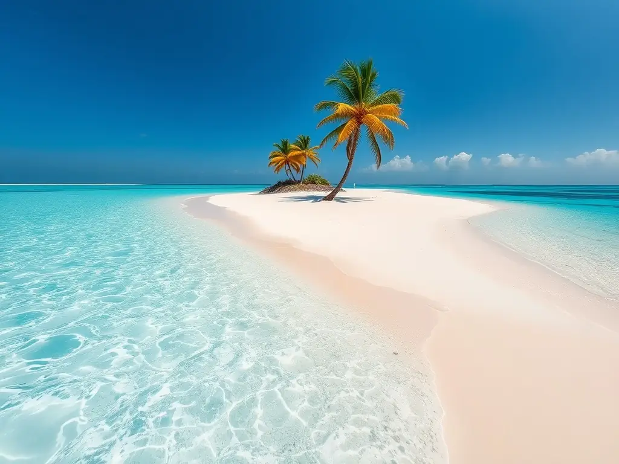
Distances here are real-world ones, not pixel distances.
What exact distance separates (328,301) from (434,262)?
9.88ft

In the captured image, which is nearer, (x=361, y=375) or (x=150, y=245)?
(x=361, y=375)

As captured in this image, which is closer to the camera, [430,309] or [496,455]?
[496,455]

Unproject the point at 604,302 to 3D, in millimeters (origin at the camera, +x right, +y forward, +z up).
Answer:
(4735, 3996, -1131)

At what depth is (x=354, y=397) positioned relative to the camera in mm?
2375

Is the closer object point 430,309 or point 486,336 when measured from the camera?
point 486,336

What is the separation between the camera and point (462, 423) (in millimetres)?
2098

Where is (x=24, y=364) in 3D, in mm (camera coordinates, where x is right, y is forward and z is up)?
(-3223, 2812, -1494)

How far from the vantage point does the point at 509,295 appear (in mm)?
4207

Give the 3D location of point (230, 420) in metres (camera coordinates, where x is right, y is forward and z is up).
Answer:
(-0.69, 2.18, -1.65)

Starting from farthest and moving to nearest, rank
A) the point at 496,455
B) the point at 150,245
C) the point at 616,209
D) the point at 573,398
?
the point at 616,209 → the point at 150,245 → the point at 573,398 → the point at 496,455

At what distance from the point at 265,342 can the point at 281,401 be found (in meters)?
0.89

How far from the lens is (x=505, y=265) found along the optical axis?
5578 mm

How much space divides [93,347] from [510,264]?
776 centimetres

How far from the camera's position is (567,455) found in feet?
6.00

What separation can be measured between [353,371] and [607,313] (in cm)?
404

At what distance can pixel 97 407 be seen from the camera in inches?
91.3

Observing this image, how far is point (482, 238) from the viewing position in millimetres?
8016

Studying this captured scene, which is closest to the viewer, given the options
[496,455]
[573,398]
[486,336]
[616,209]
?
[496,455]

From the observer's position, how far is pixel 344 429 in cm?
207

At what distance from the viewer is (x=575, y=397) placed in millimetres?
2309

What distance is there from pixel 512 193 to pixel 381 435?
212 ft

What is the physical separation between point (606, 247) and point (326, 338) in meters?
9.57
